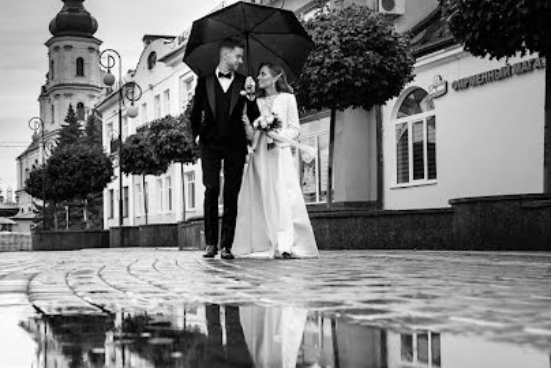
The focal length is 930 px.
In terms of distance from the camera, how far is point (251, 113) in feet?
34.5

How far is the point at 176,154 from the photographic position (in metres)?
37.0

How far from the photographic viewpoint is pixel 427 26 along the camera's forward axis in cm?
2842

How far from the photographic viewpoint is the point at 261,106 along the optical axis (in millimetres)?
10577

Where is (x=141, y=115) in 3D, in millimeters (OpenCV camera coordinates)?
(-7951, -4074, 54692)

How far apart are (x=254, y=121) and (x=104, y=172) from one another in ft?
139

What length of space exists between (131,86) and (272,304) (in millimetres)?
34454

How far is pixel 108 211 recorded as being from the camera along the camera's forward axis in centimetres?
6708

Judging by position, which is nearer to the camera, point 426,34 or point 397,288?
point 397,288

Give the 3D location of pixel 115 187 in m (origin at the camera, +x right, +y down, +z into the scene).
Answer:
(-11.04, 0.23, 63.43)

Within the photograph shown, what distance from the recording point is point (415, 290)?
4.82 meters

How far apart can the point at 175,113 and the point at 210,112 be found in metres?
38.6

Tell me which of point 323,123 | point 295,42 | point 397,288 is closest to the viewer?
point 397,288

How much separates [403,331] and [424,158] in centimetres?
2282

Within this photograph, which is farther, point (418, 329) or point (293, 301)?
point (293, 301)

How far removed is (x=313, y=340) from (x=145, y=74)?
51.8 meters

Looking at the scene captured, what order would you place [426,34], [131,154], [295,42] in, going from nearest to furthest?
1. [295,42]
2. [426,34]
3. [131,154]

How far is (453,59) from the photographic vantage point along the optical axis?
23422 millimetres

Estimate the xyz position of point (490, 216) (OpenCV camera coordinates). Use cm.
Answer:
(332, 51, 1489)

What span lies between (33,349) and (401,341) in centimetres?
100

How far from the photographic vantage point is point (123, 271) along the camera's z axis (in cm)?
761

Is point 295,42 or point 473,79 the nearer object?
point 295,42

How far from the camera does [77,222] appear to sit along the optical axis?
70.9 metres
